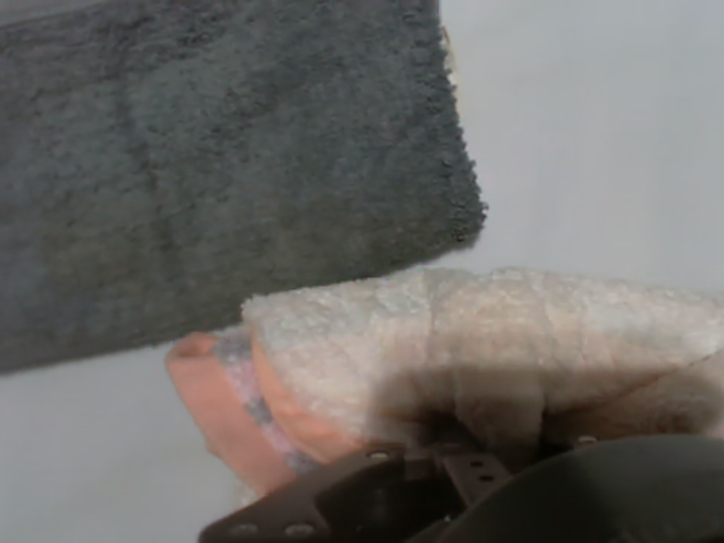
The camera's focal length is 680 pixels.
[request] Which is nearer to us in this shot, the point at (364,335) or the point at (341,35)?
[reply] the point at (364,335)
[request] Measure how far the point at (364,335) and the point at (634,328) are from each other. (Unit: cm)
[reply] approx. 6.1 centimetres
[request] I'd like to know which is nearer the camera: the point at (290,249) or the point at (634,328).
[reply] the point at (634,328)
